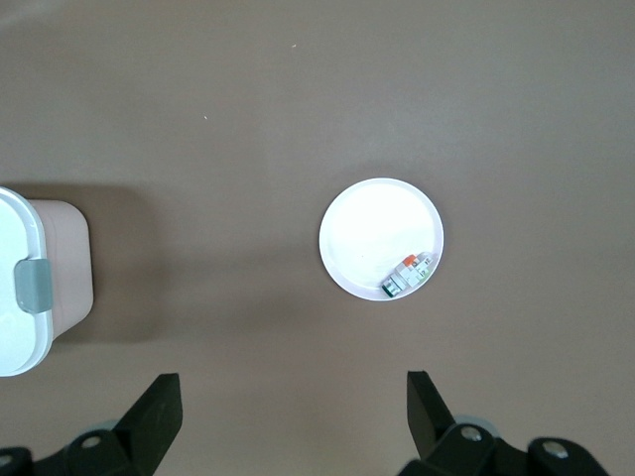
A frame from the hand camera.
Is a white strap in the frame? no
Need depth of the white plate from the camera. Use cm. approx. 58.2 centimeters
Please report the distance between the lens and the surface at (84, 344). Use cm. approx. 62.6 centimeters
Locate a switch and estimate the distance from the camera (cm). not in view
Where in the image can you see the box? (30, 282)
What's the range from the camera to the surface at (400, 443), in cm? approx. 63.1 centimeters
